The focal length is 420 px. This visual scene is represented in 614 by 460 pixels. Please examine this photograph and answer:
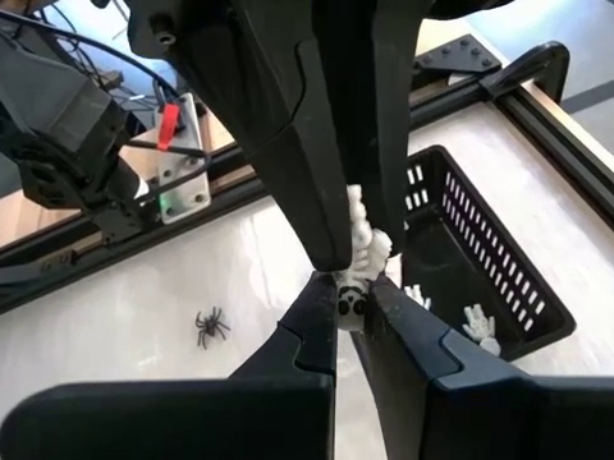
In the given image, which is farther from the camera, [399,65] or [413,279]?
[413,279]

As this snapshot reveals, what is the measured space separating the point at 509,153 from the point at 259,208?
22.8cm

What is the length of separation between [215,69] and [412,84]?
1.162 feet

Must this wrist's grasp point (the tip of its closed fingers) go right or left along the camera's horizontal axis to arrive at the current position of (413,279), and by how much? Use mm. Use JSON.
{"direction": "right", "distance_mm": 63}

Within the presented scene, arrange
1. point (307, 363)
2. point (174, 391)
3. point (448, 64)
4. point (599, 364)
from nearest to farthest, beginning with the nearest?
point (174, 391) → point (307, 363) → point (599, 364) → point (448, 64)

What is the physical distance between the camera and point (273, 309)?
13.17 inches

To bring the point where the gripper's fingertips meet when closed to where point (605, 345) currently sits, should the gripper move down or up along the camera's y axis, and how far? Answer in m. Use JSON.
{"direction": "down", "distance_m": 0.053}

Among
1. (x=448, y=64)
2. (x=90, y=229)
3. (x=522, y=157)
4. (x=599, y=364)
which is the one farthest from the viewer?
(x=90, y=229)

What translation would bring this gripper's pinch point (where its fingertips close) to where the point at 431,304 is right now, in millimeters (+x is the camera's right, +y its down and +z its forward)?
(72, 34, 179)

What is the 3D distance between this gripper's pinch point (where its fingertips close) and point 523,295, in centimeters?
18.0

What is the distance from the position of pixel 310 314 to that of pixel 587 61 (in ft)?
6.040

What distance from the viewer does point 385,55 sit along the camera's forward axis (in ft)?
0.324

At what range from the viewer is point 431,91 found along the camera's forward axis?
0.408m

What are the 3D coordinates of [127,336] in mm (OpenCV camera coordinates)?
(-155, 92, 366)

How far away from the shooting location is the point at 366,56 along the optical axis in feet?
0.326

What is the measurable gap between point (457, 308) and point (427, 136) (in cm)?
17.4

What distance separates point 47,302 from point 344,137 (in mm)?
419

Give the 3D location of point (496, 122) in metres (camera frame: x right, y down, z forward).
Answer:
(0.171, -0.097, 0.365)

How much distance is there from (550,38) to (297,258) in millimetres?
1760

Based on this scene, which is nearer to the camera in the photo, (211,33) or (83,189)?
(211,33)

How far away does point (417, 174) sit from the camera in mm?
311

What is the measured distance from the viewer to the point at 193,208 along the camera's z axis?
1.298ft

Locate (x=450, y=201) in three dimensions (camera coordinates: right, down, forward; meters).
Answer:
(0.108, -0.022, 0.307)

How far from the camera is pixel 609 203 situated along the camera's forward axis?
280mm

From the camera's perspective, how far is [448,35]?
17.41 inches

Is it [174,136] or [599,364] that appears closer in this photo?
[599,364]

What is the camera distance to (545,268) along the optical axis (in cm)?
28.2
